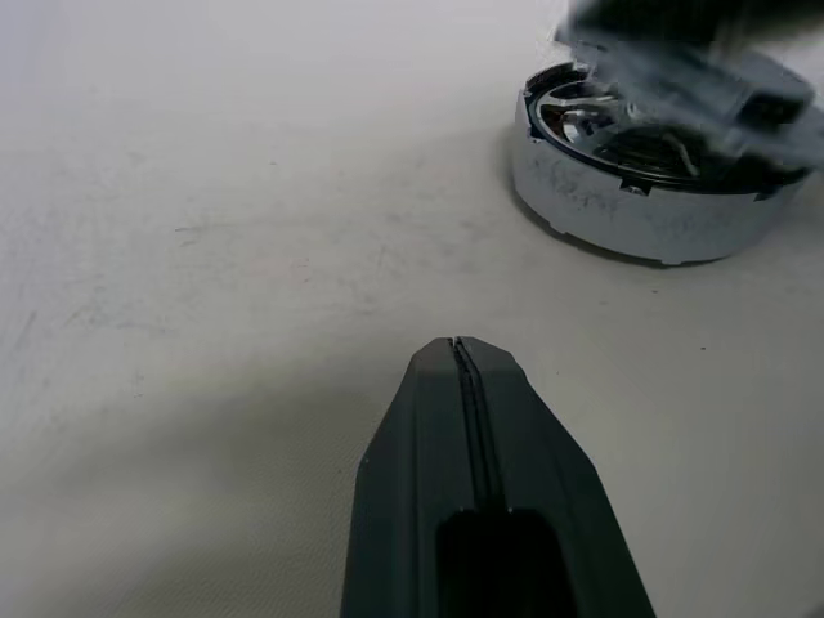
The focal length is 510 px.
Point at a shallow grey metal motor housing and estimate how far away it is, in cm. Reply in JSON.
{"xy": [657, 218], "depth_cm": 14.3}
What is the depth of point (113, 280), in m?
0.15
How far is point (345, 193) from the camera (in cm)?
18.1
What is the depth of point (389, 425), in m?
0.07
